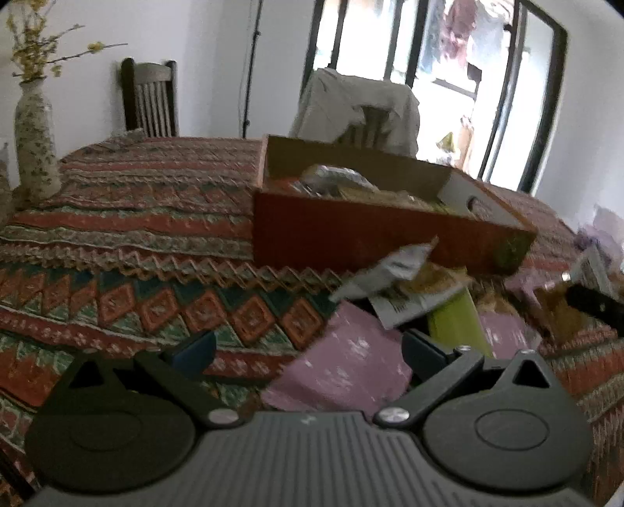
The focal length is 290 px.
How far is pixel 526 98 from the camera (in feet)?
6.170

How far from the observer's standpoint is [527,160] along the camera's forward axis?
6.925 ft

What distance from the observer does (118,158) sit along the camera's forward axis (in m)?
0.470

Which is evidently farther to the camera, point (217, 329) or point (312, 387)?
point (217, 329)

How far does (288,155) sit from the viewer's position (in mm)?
420

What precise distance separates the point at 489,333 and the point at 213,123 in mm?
1951

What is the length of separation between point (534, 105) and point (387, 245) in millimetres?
3020

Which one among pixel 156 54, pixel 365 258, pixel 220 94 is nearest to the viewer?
pixel 365 258

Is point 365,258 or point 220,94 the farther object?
point 220,94

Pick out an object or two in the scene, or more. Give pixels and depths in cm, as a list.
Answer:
- pink packet (343, 371): 15.5 cm

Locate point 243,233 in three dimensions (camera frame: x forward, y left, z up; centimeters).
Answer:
(30.0, 7.0, 2.8)

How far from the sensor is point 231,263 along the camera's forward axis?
25.5 cm

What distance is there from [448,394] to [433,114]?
4.042 m

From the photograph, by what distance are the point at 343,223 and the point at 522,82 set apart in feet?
10.042

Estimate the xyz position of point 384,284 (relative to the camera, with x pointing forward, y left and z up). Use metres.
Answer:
(0.210, -0.055, -0.018)

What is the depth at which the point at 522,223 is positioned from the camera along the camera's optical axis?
0.299 metres

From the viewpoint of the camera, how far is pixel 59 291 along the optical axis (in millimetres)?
182

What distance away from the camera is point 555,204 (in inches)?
83.53
